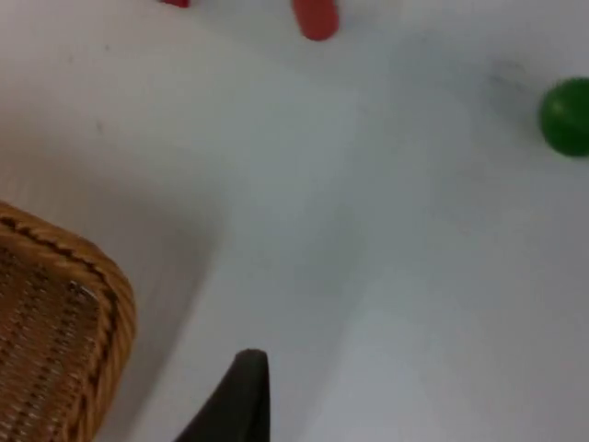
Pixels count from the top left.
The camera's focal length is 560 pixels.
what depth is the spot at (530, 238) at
35 centimetres

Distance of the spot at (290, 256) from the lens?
37 centimetres

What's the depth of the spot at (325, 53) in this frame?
39 centimetres

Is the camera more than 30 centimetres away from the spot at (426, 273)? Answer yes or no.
yes

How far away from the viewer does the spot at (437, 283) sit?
35 centimetres

